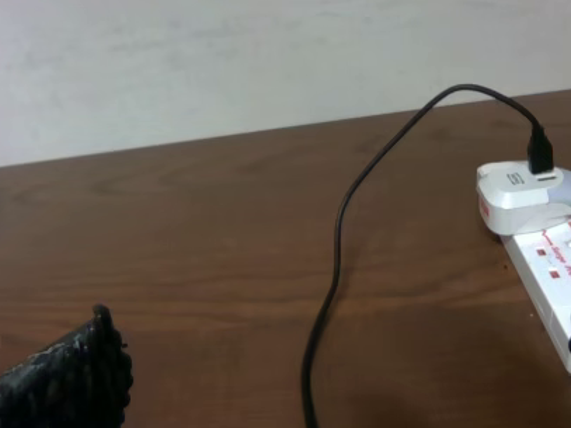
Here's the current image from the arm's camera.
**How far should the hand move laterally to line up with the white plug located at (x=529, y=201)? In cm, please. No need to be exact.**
14 cm right

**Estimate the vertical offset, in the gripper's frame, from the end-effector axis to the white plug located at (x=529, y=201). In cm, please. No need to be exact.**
8 cm down

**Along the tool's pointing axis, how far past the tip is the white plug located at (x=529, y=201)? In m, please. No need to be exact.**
0.21 m

